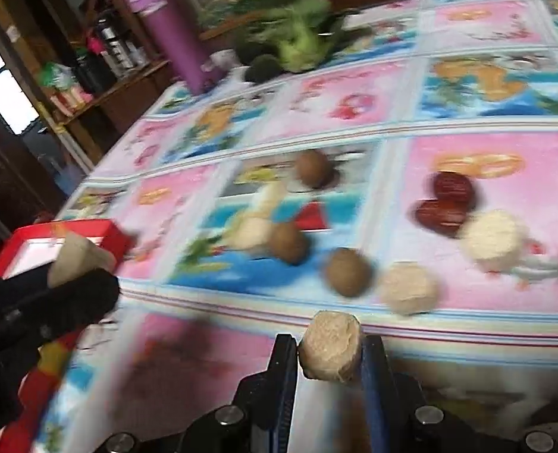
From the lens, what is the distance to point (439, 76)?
0.264 meters

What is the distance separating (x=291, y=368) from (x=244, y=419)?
0.026 meters

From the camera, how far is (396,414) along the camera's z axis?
0.241 ft

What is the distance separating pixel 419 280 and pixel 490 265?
0.101ft

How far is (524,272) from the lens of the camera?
12.6 cm

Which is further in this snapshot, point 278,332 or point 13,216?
point 13,216

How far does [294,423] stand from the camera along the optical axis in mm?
129

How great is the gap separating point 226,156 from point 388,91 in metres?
0.148

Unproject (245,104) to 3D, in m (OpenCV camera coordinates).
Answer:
(-0.040, -0.137, 0.397)

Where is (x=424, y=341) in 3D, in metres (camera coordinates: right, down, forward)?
(0.056, 0.044, 0.129)

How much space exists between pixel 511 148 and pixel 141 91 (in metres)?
1.543

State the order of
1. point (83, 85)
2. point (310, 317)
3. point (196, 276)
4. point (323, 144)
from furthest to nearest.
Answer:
point (83, 85) → point (323, 144) → point (196, 276) → point (310, 317)

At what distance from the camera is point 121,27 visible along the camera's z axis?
1525 mm

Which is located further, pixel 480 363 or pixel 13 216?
pixel 13 216

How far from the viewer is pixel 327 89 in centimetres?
33.2

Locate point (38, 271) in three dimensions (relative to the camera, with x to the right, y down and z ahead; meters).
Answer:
(-0.107, 0.017, 0.135)

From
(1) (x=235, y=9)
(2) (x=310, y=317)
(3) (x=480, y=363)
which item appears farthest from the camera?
(1) (x=235, y=9)

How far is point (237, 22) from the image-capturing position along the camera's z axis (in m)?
1.215

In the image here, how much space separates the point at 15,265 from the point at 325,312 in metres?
0.456

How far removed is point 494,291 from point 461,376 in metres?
0.039

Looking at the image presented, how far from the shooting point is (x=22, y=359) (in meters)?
0.076

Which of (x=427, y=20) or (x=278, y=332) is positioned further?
(x=427, y=20)

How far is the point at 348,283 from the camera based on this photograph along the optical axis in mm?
153
